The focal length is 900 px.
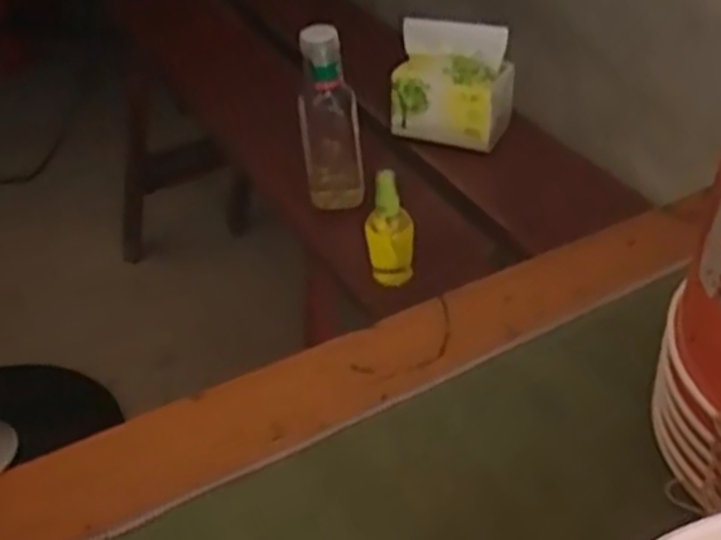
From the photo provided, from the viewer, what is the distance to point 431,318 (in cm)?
53.2

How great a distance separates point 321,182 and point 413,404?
1.914ft

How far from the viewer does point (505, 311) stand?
54.3 centimetres

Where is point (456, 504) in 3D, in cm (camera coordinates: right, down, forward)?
(4.5, 11.0, 42.4)

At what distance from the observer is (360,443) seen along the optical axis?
1.472 ft

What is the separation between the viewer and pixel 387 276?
0.901 meters

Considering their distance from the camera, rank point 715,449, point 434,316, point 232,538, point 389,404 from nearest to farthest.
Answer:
1. point 715,449
2. point 232,538
3. point 389,404
4. point 434,316

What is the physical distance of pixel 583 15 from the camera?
4.268 ft

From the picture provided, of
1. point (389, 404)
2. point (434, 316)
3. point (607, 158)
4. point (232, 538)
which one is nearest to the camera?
point (232, 538)

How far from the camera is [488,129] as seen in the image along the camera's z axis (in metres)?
1.057

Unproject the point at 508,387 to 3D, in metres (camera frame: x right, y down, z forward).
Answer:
(0.079, 0.063, 0.478)

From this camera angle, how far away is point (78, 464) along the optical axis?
46.5cm

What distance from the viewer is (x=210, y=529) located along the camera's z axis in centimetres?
42.0

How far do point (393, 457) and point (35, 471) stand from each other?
0.181m

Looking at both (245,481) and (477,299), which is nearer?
(245,481)

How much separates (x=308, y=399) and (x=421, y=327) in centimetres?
8.2

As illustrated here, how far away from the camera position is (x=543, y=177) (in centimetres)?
121.3

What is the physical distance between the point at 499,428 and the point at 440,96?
67.6 centimetres

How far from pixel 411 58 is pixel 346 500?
0.727 m

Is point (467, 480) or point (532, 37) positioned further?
point (532, 37)

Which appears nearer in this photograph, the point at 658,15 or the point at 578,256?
the point at 578,256

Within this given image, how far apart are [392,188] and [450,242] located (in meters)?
0.415

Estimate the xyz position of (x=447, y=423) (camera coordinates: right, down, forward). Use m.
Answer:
(0.045, 0.078, 0.458)
